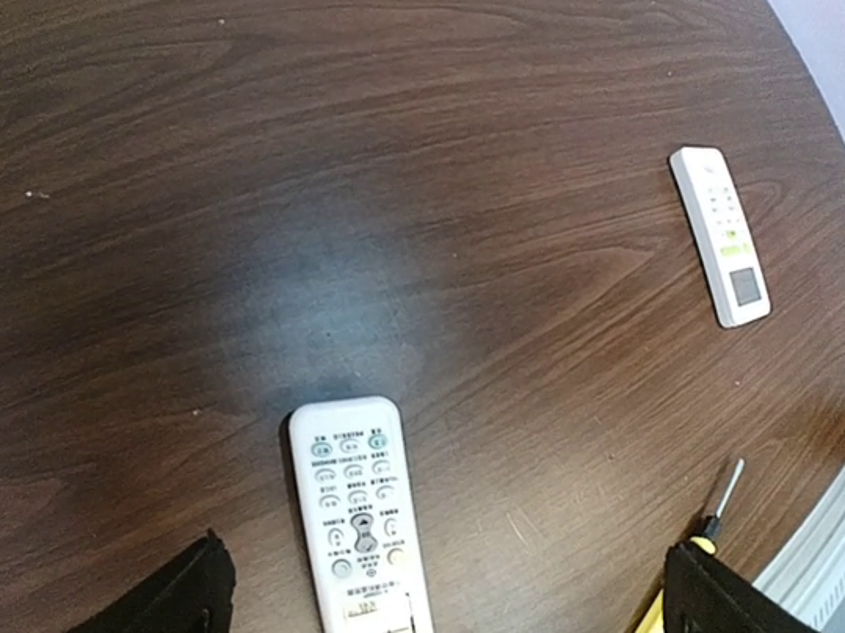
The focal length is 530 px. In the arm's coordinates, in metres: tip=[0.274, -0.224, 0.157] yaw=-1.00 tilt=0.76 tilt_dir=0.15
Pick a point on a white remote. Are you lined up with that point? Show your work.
White remote: at (350, 456)
Spot straight below the gripper: (333, 501)
Gap right in the picture ~ 0.008 m
Gap up in the picture ~ 0.020 m
Picture right, in the arm's axes = (cos(yaw), sin(yaw)) = (cos(-1.00), sin(-1.00)) = (0.540, -0.841)
Picture up, in the arm's axes = (-sin(yaw), cos(yaw)) = (0.841, 0.540)
Move = gap right * picture right + gap up * picture up = 0.008 * (0.540, -0.841) + 0.020 * (0.841, 0.540) = (0.021, 0.004) m
Goal = tip + move = (0.274, -0.224) + (0.021, 0.004) = (0.295, -0.220) m
Distance to move = sqrt(0.021**2 + 0.004**2) = 0.021 m
Lined up (within 0.02 m)? 0.021 >= 0.02, so no
